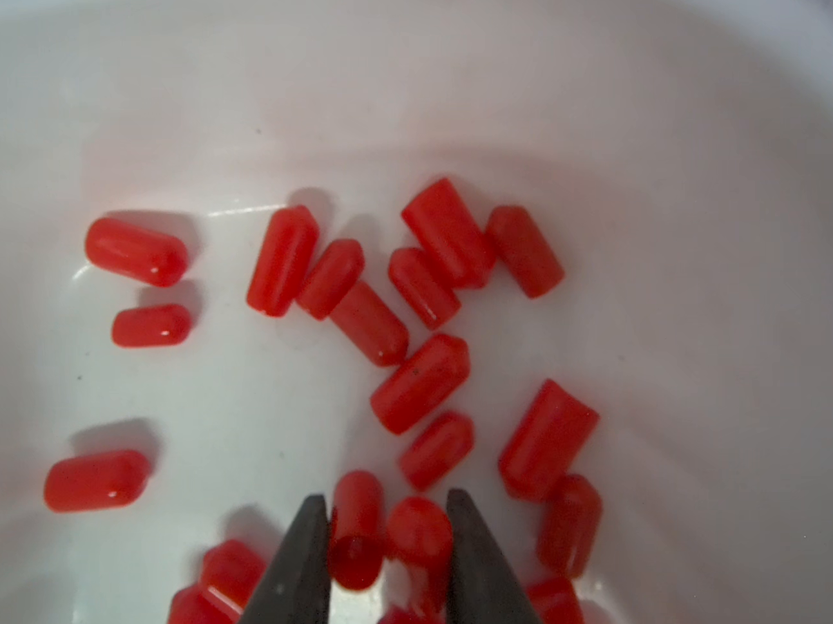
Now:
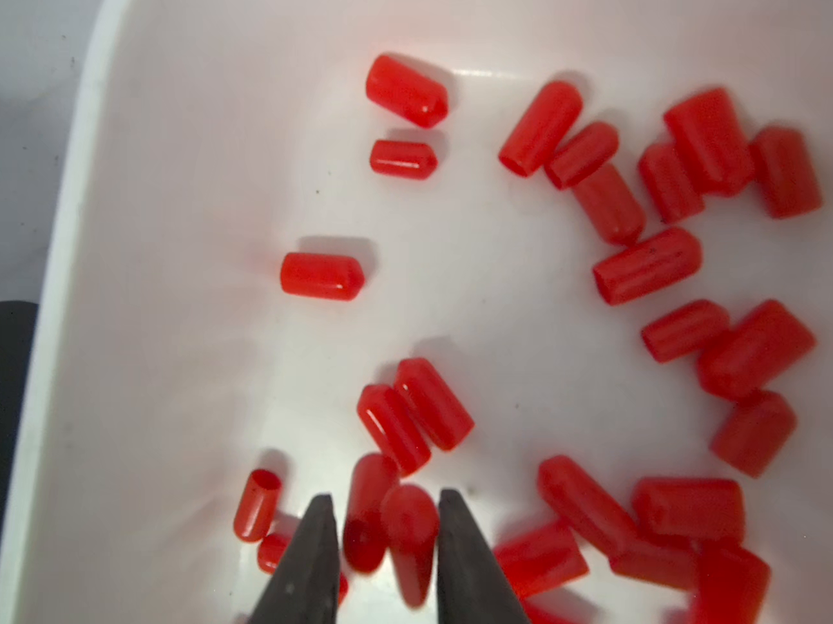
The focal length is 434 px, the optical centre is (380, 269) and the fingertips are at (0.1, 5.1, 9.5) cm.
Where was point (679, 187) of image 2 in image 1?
[430, 291]
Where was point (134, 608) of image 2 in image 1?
out of view
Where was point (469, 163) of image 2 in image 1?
[230, 308]
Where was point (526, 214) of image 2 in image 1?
[300, 348]
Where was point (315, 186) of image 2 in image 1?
[75, 372]
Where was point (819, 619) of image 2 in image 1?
out of view
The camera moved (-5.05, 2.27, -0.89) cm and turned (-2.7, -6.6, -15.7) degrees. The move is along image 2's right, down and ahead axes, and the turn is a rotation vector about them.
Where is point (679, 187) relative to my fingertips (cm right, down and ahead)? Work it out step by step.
In image 1: (430, 291)
Lens distortion: small
With the camera's turn undone = (430, 291) rotated by (2.7, 6.6, 15.7) degrees = (476, 291)
Shift in x = 476 - 679 = -203 px
Pixels from centre = 476 - 380 = 96 px
Depth = (focal length * move right - pixels from centre * move ahead) / shift = (434 * (-5.05) - 96 * (-0.89)) / (-203) = (-2191.7 - (-85.44)) / (-203) = -2106.26 / (-203) = 10.4 cm
Right of the camera = (x - centre x) * depth / focal length = (679 - 380) * 10.4 / 434 = 7.2 cm
Down from the camera = (y - centre y) * depth / focal length = (187 - 269) * 10.4 / 434 = -2.0 cm
Offset = (right, down, depth) - fingertips = (7.2, -2.0, 10.4) - (0.1, 5.1, 9.5) = (7.1, -7.1, 0.9) cm
Between the fingers? no
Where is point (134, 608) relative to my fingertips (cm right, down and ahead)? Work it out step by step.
In image 1: out of view, so can't triangulate
Depth ~ 10.6 cm
Right of the camera ~ -6.0 cm
Down from the camera ~ 7.7 cm
Offset = (right, down, depth) - fingertips = (-6.0, 7.7, 10.6) - (0.1, 5.1, 9.5) = (-6.1, 2.6, 1.1) cm
Between the fingers? no
